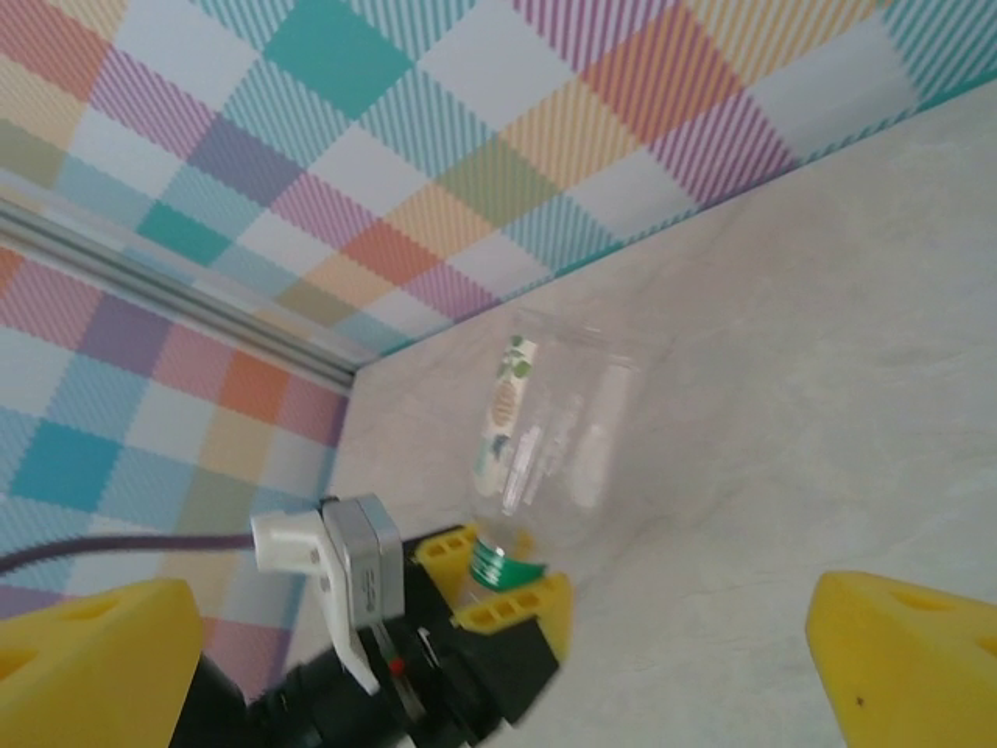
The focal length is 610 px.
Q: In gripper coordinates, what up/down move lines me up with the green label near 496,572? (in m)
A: Down by 0.144 metres.
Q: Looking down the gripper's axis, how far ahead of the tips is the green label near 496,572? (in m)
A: Roughly 0.156 metres.
